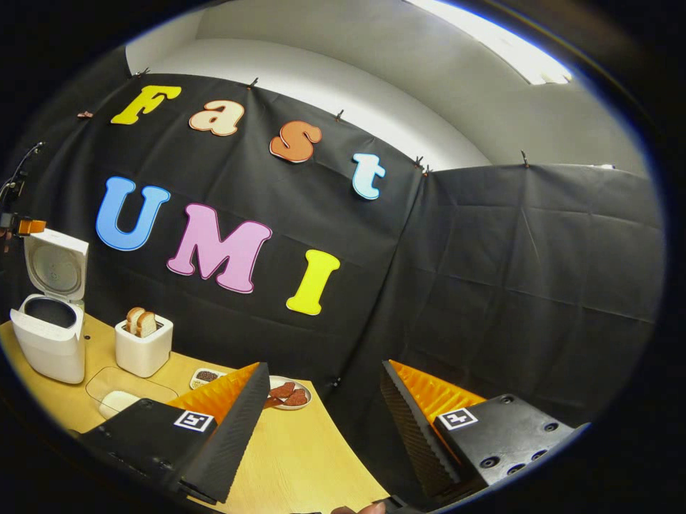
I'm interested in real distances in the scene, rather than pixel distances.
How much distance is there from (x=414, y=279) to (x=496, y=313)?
44.1cm

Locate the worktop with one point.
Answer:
(288, 457)

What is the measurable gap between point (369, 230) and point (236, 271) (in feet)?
2.17

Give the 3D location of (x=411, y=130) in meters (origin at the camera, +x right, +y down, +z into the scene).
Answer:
(0.648, -1.297, 1.718)

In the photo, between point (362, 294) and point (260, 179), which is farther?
point (362, 294)

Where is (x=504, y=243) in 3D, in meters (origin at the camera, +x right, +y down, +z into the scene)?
(0.682, -0.070, 0.788)

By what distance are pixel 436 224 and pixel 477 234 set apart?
252 mm

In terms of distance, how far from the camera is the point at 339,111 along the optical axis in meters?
1.29

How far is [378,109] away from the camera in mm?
1518

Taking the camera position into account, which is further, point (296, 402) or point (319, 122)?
point (319, 122)

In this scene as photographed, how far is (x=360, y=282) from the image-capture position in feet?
3.57

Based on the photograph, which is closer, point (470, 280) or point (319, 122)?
point (470, 280)

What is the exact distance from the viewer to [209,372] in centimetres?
59.4

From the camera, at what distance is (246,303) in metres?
0.83

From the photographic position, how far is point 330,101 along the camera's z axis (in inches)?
49.22

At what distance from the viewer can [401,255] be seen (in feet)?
3.83

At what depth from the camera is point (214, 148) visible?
0.77 m

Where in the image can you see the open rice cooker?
(48,339)

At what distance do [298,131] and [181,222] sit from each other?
0.76 meters
